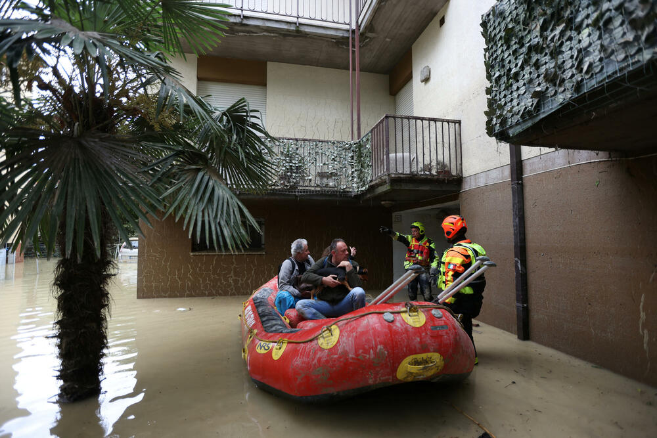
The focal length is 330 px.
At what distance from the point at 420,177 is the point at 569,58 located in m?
3.81

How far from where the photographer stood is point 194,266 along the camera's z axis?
9.04 meters

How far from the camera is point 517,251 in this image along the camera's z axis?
480cm

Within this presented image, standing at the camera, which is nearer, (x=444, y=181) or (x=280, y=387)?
(x=280, y=387)

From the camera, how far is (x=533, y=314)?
4.67m

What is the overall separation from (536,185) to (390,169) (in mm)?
2479

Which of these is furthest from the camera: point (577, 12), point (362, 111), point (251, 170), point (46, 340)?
point (362, 111)

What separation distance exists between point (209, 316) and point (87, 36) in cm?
560

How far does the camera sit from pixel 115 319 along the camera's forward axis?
641cm

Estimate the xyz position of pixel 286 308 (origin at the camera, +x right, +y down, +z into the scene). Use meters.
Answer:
(-0.55, 1.18, 4.36)

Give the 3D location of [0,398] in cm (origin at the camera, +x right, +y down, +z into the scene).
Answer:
(-312, 171, 316)

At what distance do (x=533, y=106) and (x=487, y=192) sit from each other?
3.12 meters

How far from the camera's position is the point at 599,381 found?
336cm

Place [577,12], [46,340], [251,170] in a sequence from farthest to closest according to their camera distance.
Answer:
[46,340] → [251,170] → [577,12]

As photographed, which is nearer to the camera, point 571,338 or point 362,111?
point 571,338

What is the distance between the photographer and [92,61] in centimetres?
290

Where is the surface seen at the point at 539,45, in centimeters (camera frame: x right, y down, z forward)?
(169, -139, 266)

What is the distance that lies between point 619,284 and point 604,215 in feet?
2.48

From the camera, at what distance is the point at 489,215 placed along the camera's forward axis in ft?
18.3

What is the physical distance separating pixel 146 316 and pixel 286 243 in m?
4.01

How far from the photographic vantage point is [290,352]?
2.87m

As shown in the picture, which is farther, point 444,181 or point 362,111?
point 362,111

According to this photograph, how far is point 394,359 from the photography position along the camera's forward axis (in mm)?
2471
